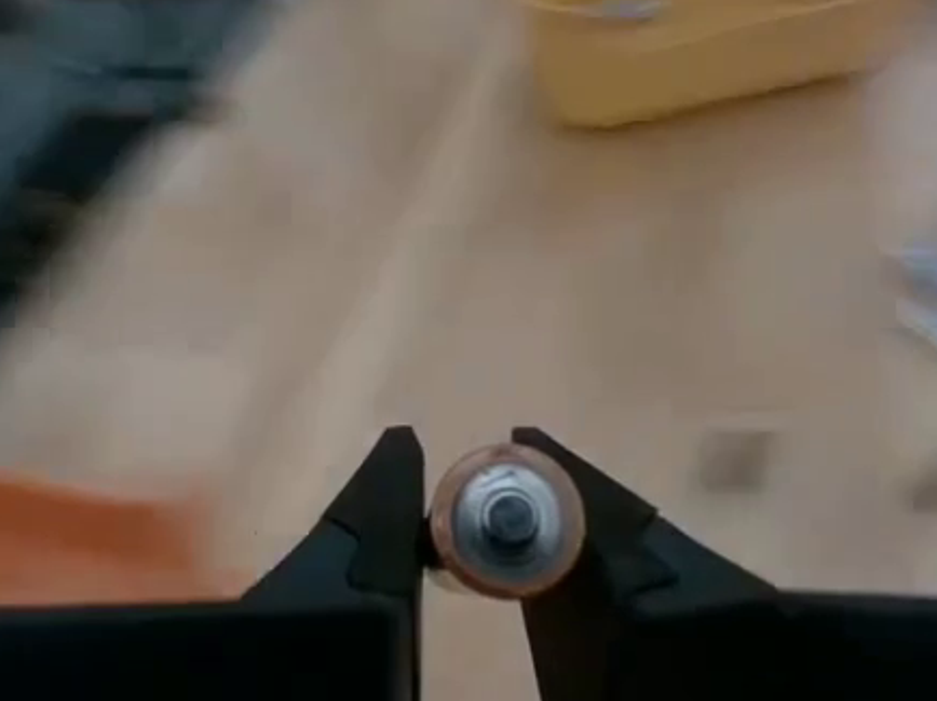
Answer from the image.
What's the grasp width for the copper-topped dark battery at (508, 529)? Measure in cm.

approx. 1.5 centimeters

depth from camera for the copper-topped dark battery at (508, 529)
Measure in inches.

approx. 2.7 inches

